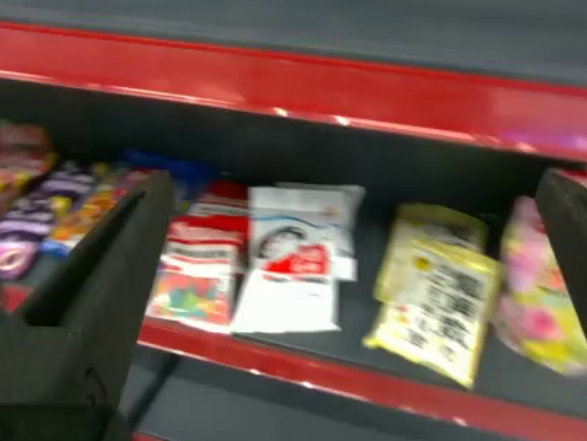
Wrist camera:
Report the depth value at the red-and-white packet at pixel column 194, row 270. Measure in cm.

Maybe 68.2 cm.

Give a pixel on a white packet, and its distance along the optical axis in cm.

column 294, row 257, 67.0 cm

